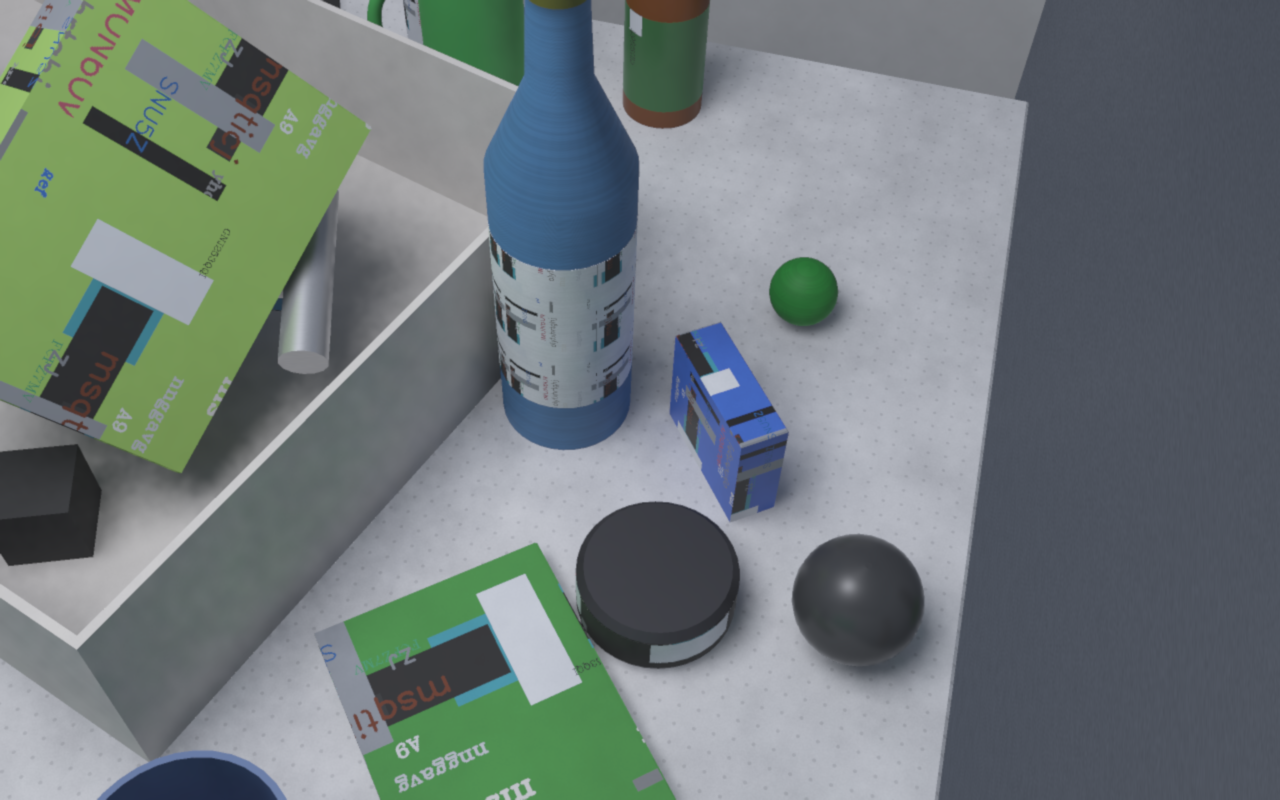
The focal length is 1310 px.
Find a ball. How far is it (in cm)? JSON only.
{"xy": [858, 600], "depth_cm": 63.5}
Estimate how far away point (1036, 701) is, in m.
1.439
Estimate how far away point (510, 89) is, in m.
0.774
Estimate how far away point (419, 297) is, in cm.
67.0
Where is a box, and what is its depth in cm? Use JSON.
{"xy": [727, 421], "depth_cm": 68.7}
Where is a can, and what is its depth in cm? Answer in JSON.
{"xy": [656, 584], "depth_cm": 66.8}
